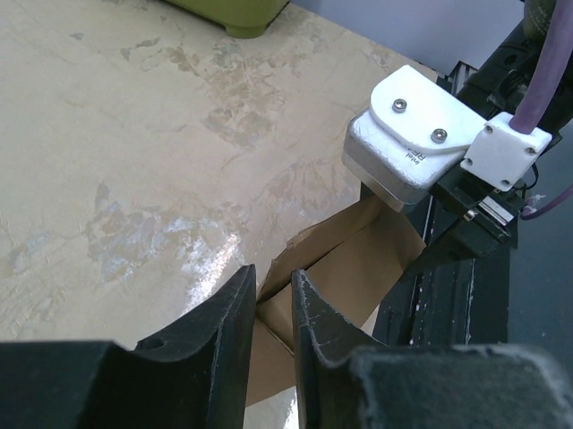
For the surface at (477, 372) versus the surface at (268, 67), the deeper object is the surface at (268, 67).
Of the surface at (109, 96) and the surface at (525, 407), the more remote from the camera is the surface at (109, 96).
The surface at (269, 31) appears at a camera distance of 608 millimetres.
The scene depth at the surface at (392, 103) is 139 millimetres.
The distance from the camera to the surface at (517, 14) is 608 millimetres.
distance from the surface at (517, 14) to the surface at (392, 103) is roughly 667 millimetres
As the crow flies, the surface at (525, 407) to the surface at (269, 31) is 675 millimetres.
